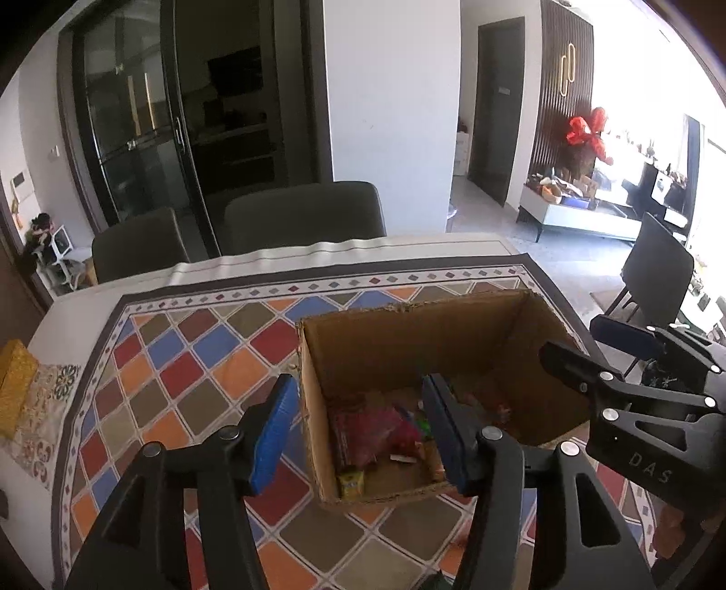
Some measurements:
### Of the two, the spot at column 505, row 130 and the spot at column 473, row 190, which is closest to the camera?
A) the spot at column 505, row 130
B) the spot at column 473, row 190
A

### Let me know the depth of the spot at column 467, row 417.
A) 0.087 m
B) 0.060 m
A

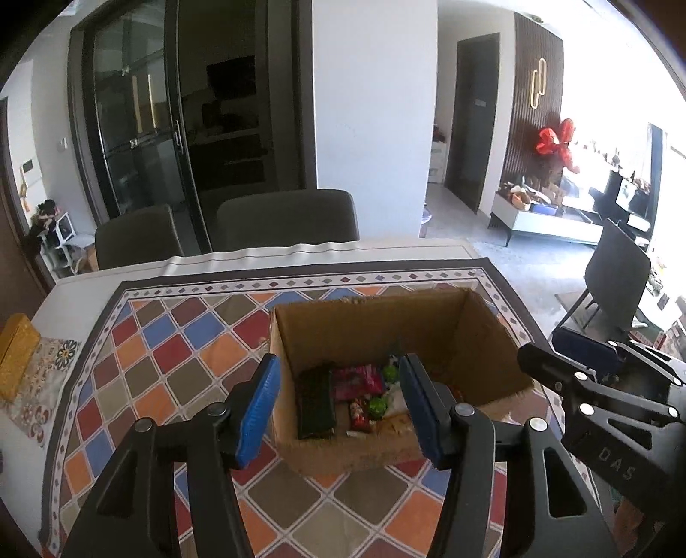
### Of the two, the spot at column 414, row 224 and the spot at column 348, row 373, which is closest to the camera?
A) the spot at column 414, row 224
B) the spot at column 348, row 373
B

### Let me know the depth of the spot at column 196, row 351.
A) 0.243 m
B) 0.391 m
B

